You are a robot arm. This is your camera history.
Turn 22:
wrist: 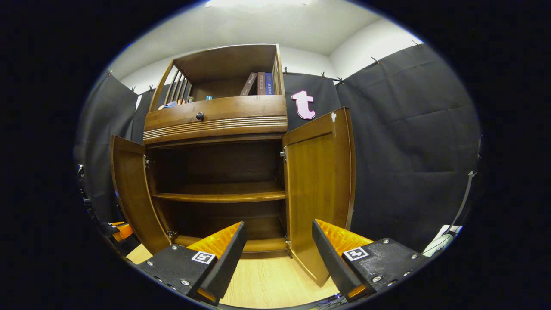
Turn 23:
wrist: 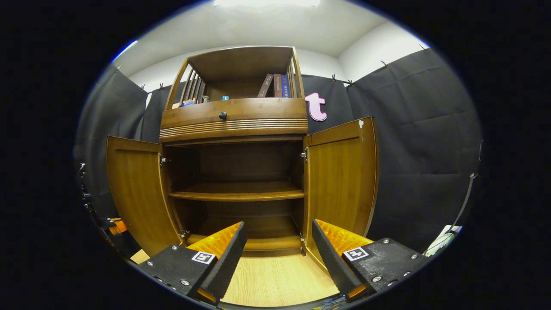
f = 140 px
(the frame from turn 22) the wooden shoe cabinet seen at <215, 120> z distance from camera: 40cm
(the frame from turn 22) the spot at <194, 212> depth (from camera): 73cm
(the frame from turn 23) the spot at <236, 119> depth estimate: 43cm
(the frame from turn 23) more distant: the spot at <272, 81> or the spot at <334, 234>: The spot at <272, 81>
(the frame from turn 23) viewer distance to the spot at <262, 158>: 84cm
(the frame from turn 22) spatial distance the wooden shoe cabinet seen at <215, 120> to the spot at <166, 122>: 20cm
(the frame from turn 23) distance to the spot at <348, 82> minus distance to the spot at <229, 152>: 40cm
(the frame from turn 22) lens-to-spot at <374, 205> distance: 83cm
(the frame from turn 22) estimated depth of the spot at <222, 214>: 78cm
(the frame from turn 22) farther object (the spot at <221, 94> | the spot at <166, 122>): The spot at <221, 94>
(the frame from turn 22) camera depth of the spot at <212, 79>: 76cm
